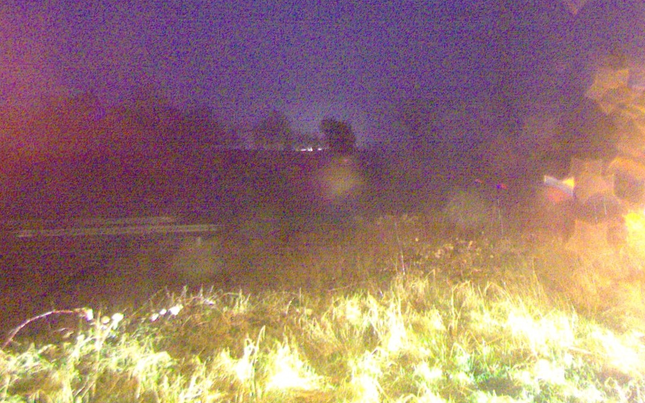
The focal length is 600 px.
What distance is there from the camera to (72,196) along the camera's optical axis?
6765 cm

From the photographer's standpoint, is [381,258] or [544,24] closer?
[544,24]

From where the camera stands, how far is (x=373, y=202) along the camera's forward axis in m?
56.0

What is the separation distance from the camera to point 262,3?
6.15 feet

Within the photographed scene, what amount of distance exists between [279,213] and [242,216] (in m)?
4.64

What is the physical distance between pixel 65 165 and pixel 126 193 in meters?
16.9

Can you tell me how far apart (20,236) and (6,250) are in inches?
74.8

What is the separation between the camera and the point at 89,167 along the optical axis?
273 ft

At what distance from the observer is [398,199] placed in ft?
194

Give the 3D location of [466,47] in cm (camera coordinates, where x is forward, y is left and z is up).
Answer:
(236, -59, 60)

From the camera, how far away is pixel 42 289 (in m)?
26.6

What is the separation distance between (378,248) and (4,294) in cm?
1741

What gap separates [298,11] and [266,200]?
56899 millimetres

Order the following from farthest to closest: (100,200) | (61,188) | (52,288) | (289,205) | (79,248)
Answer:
1. (61,188)
2. (100,200)
3. (289,205)
4. (79,248)
5. (52,288)

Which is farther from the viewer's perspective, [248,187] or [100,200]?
[248,187]

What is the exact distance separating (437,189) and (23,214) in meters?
45.9

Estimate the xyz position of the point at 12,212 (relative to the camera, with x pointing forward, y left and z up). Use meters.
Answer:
(43.28, 20.71, -0.57)

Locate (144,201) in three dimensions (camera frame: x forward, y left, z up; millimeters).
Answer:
(64217, 18063, 68)

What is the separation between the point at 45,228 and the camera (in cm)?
2963

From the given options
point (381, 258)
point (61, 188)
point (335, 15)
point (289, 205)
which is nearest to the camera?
point (335, 15)

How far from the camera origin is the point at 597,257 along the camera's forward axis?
27.1 ft

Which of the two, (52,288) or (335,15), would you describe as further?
(52,288)

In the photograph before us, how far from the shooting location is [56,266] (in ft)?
91.2
